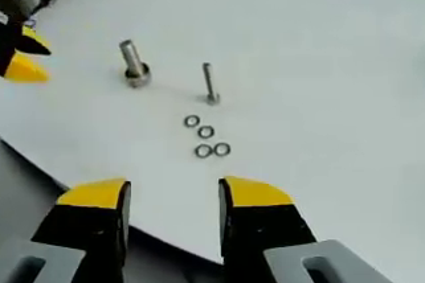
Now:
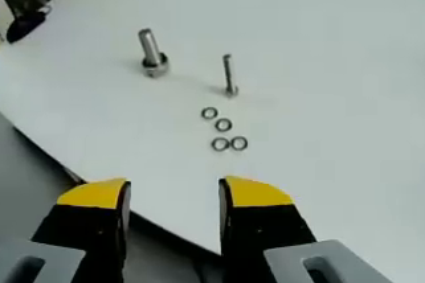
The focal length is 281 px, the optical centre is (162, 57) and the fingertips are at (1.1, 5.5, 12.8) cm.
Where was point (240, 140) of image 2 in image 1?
[223, 146]
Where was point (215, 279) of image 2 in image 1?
out of view
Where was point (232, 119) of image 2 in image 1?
[214, 126]
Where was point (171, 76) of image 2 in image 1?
[153, 85]
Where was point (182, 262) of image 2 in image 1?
[173, 271]
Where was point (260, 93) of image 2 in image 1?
[241, 98]
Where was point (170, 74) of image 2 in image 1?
[152, 84]
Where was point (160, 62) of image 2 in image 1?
[143, 73]
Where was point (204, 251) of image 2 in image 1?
[198, 259]
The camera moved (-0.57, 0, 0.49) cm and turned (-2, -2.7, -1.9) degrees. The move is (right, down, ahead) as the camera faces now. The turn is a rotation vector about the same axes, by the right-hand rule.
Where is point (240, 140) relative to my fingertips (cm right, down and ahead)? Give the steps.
Match in image 1: (223, 146)
Lens distortion: small
Corrected for the turn = (223, 146) rotated by (2, 2.7, 1.9) degrees = (233, 138)
Shift in x = 233 − 240 = -7 px, too small to triangulate
Depth ≈ 27.9 cm
Right of the camera ≈ 8.2 cm
Down from the camera ≈ 8.7 cm
Offset = (right, down, depth) − fingertips = (8.2, 8.7, 27.9) − (1.1, 5.5, 12.8) = (7.1, 3.2, 15.1) cm
Between the fingers? no
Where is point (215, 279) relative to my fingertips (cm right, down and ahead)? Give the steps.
Match in image 1: out of view, so can't triangulate
Depth ≈ 17.8 cm
Right of the camera ≈ 4.4 cm
Down from the camera ≈ 18.7 cm
Offset = (right, down, depth) − fingertips = (4.4, 18.7, 17.8) − (1.1, 5.5, 12.8) = (3.3, 13.2, 5.0) cm
Between the fingers? no
